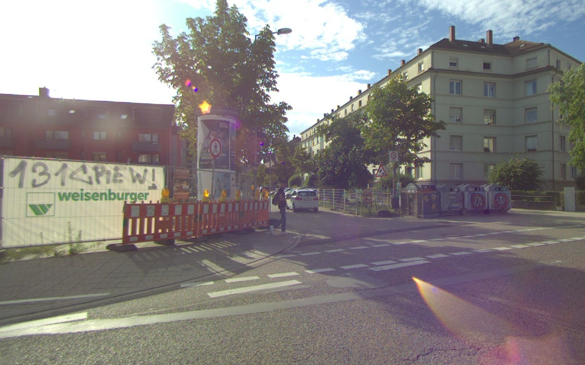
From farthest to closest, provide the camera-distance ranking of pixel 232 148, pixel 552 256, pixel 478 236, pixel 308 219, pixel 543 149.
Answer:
pixel 543 149 > pixel 308 219 > pixel 232 148 > pixel 478 236 > pixel 552 256

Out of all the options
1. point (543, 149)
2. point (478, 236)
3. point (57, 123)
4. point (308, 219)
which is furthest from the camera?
point (57, 123)

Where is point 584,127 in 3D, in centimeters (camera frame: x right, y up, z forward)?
(2236, 404, 2678)

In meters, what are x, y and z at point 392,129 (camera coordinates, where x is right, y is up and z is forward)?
(5.77, 2.96, 20.61)

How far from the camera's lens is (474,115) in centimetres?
3984

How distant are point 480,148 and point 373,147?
23.1 m

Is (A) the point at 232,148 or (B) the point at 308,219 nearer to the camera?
(A) the point at 232,148

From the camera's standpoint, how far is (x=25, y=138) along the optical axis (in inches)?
1851

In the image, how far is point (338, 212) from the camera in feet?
72.0

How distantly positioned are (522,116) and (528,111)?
5002mm

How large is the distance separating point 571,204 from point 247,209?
22.2 meters

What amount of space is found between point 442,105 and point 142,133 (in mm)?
39672

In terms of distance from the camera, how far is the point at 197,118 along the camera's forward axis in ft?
42.0

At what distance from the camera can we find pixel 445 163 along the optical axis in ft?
128

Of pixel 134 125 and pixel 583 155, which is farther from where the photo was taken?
pixel 134 125

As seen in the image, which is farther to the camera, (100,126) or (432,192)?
(100,126)

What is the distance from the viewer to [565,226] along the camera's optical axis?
12.3 meters

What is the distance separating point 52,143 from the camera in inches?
1860

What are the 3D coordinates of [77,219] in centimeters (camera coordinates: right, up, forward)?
(-483, -80, 834)

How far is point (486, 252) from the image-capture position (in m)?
7.74

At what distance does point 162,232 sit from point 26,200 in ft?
9.77

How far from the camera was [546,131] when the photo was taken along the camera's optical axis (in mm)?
37746

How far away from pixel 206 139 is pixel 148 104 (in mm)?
47739
